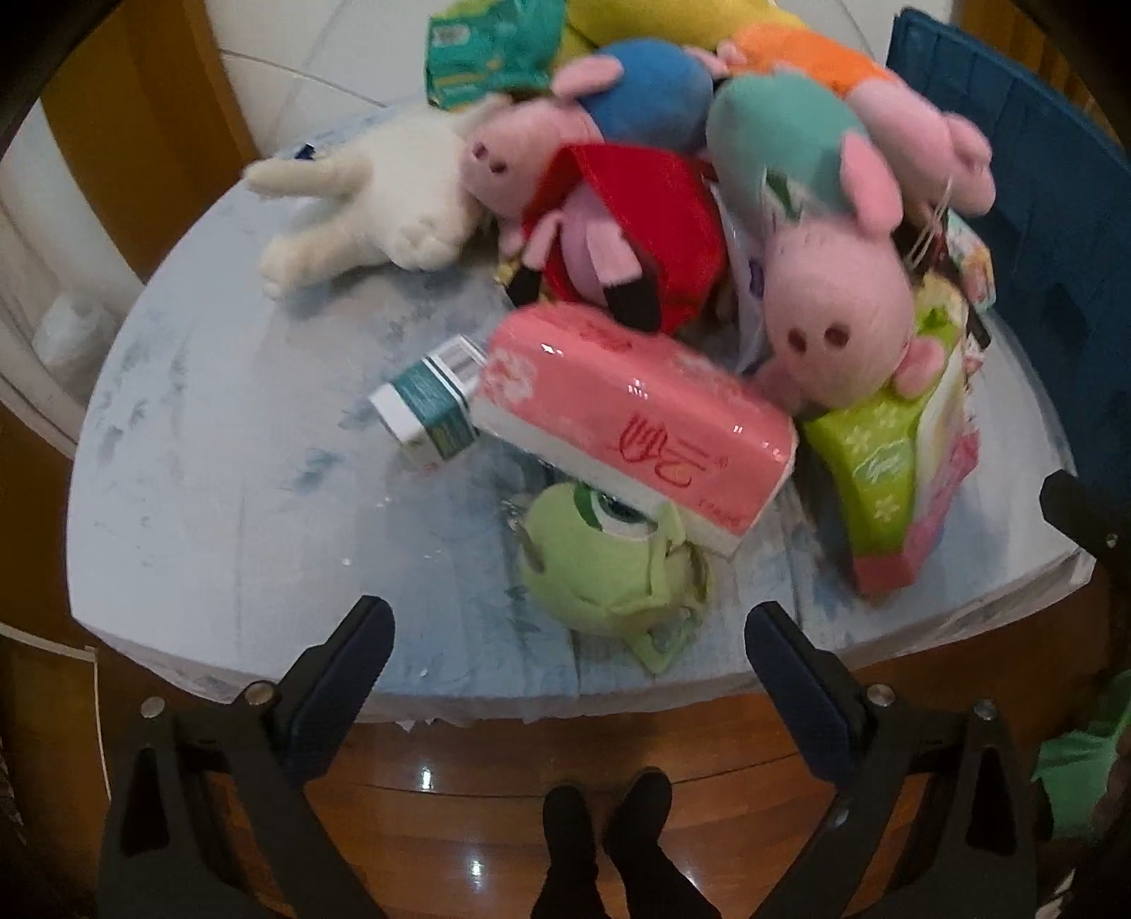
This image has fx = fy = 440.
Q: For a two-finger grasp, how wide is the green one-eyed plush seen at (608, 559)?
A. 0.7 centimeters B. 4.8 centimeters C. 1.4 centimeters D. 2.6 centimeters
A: B
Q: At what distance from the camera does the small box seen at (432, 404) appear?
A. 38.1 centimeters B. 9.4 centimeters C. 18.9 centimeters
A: C
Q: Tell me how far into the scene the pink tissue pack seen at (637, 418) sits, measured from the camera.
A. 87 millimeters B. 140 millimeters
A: B
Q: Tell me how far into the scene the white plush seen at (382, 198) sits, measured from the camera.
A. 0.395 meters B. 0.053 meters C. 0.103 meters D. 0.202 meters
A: D
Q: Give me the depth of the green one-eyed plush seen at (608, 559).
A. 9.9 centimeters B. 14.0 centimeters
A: B
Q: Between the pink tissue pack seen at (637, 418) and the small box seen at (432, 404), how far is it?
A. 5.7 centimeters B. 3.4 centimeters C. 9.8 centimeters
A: C
